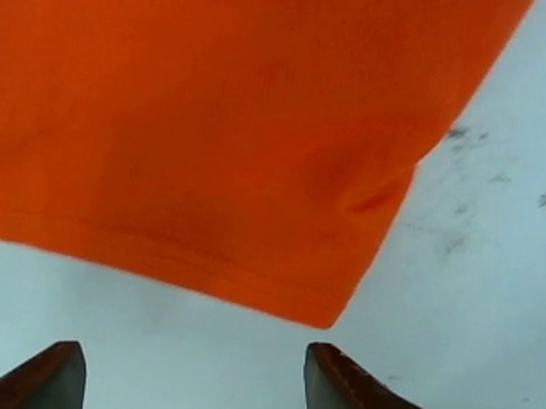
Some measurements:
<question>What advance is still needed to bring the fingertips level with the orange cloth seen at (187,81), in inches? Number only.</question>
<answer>2.5</answer>
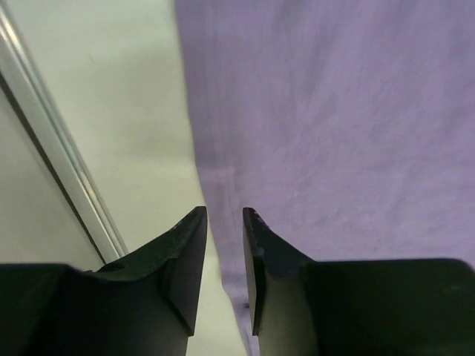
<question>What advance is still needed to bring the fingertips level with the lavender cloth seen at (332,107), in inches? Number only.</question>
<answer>1.9</answer>
